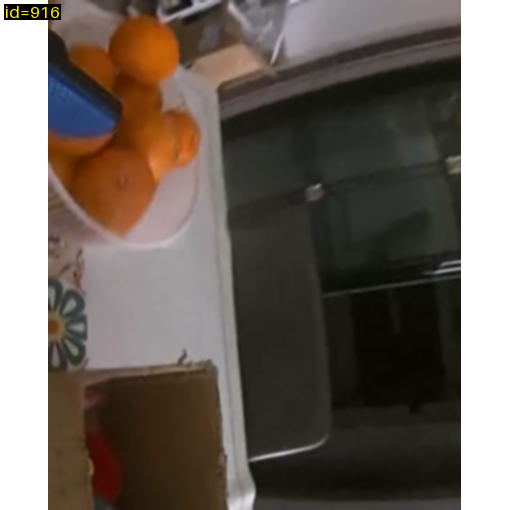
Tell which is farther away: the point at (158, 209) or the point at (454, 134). point at (454, 134)
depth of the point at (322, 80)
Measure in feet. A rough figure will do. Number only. 6
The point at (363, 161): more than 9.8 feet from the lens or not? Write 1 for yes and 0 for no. 0
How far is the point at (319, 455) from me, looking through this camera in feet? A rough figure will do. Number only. 6
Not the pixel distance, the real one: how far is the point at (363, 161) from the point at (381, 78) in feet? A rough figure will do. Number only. 1
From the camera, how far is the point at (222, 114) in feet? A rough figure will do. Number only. 6
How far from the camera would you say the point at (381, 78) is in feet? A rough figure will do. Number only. 5
